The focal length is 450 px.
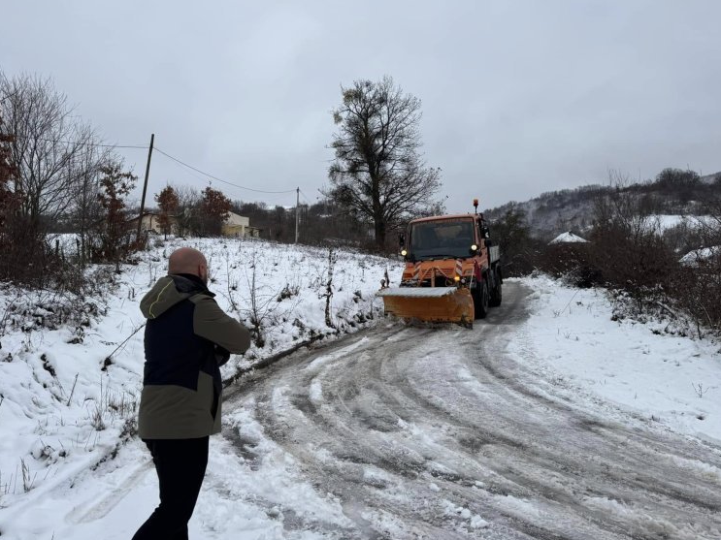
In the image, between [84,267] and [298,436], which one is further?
[84,267]

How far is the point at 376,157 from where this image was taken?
31.3 m

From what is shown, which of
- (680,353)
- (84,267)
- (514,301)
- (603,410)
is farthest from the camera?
(514,301)

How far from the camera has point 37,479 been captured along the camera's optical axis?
3.60 m

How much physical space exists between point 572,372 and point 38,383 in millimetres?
7204

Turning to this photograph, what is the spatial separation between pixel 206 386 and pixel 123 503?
75.2 inches

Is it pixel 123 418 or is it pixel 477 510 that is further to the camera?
pixel 123 418

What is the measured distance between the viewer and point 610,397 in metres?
5.88

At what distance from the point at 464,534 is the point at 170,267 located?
8.33 feet

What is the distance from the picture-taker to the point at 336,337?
9962 millimetres

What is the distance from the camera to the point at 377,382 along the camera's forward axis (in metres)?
6.46

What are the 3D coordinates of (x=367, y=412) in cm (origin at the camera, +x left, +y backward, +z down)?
(-8, -528, 168)

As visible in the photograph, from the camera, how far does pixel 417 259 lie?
11.8 metres

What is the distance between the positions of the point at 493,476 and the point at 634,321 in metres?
7.77

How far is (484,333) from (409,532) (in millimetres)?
7330

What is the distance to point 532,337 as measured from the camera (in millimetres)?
9427

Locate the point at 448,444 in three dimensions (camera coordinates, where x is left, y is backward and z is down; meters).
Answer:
(-0.85, -4.37, 1.69)

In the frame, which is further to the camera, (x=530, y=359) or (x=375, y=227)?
(x=375, y=227)

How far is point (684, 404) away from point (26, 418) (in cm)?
740

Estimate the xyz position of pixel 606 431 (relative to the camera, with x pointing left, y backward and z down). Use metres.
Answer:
(-2.56, -4.77, 1.69)

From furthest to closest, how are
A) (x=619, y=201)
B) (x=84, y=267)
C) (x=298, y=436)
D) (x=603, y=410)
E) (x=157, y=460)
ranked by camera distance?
(x=619, y=201) → (x=84, y=267) → (x=603, y=410) → (x=298, y=436) → (x=157, y=460)

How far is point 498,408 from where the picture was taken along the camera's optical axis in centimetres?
538

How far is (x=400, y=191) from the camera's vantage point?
30.8 m
